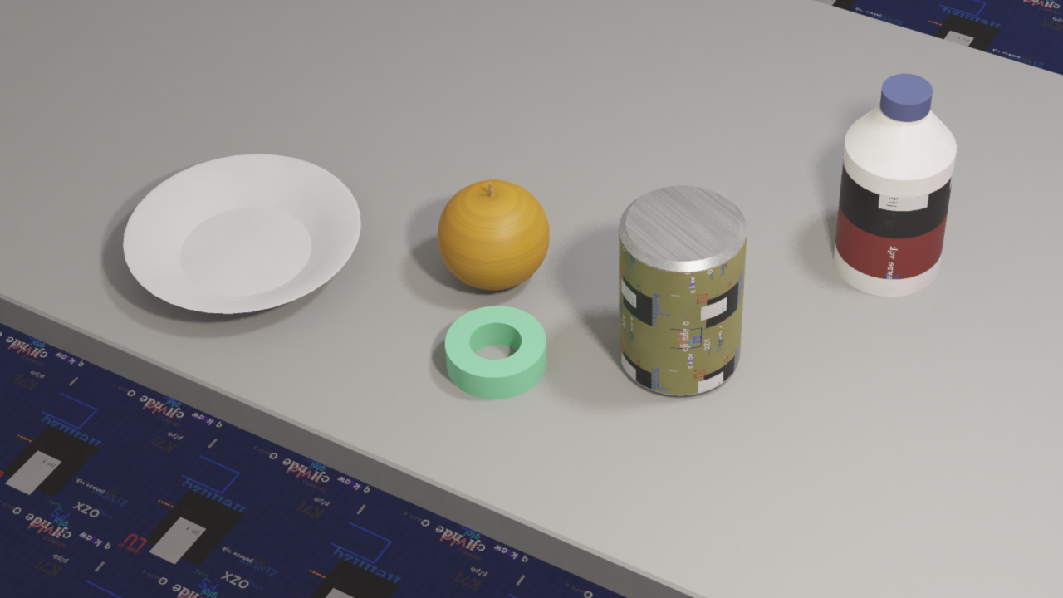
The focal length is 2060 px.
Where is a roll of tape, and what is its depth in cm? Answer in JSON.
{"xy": [496, 372], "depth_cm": 123.5}
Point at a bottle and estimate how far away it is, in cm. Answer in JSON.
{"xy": [894, 192], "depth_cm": 123.8}
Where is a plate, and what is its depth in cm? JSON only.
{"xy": [242, 233], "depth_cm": 135.4}
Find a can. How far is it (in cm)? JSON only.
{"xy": [681, 289], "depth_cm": 117.5}
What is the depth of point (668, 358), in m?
1.22
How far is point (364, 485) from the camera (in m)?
2.25
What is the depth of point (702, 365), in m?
1.22
